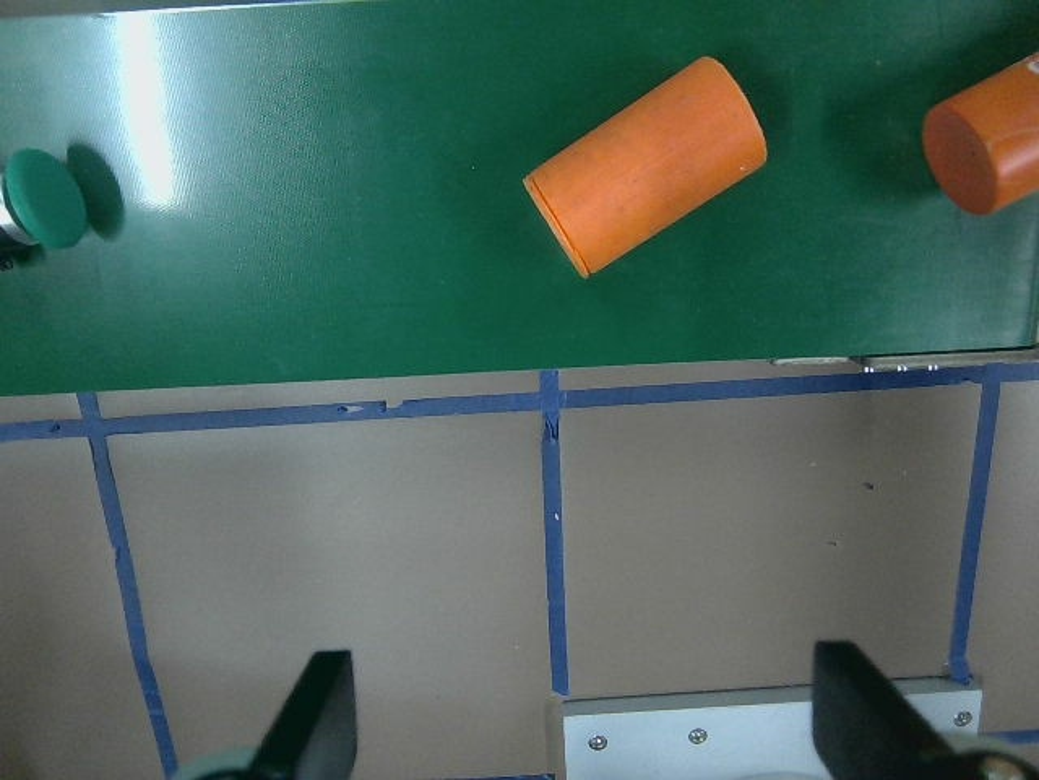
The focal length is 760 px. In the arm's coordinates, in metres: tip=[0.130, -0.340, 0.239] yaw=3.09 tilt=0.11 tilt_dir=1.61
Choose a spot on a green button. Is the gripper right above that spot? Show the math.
Green button: pixel (41, 190)
Spot straight below the gripper: (541, 398)
Offset right in the picture ~ -0.191 m
Offset up in the picture ~ 0.107 m
Picture right, in the arm's axes = (cos(yaw), sin(yaw)) = (cos(3.09), sin(3.09)) = (-0.999, 0.052)
Picture up, in the arm's axes = (-sin(yaw), cos(yaw)) = (-0.052, -0.999)
Move = offset right * picture right + offset up * picture up = -0.191 * (-0.999, 0.052) + 0.107 * (-0.052, -0.999) = (0.185, -0.117) m
Goal = tip + move = (0.130, -0.340) + (0.185, -0.117) = (0.315, -0.457) m
Length of the move = sqrt(0.185**2 + (-0.117)**2) = 0.219 m
Lined up (within 0.02 m)? 0.219 >= 0.02, so no
